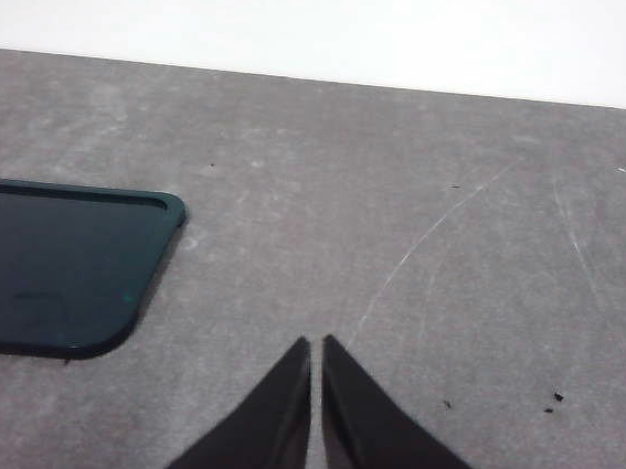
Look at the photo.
distance from the dark tray at x=41, y=269 to the spot at pixel x=173, y=139 is roughly 0.219 m
The spot at pixel x=523, y=340 and the spot at pixel x=396, y=464 are 0.257 m apart.
The spot at pixel x=221, y=249 lies at roughly 0.348 m from the camera.
The depth offset of the spot at pixel x=173, y=139 relative to the spot at pixel x=396, y=464 is 0.421 m.
The estimated distance from the spot at pixel x=336, y=16 to the spot at pixel x=257, y=0 is 0.102 m.
Between the dark tray at x=41, y=269 and the spot at pixel x=257, y=0, the one closer to the camera is the dark tray at x=41, y=269.
Out of the spot at pixel x=352, y=291 and the spot at pixel x=336, y=16, the one further from the camera is the spot at pixel x=336, y=16.
The camera is separated from the spot at pixel x=523, y=340 by 0.299 m.
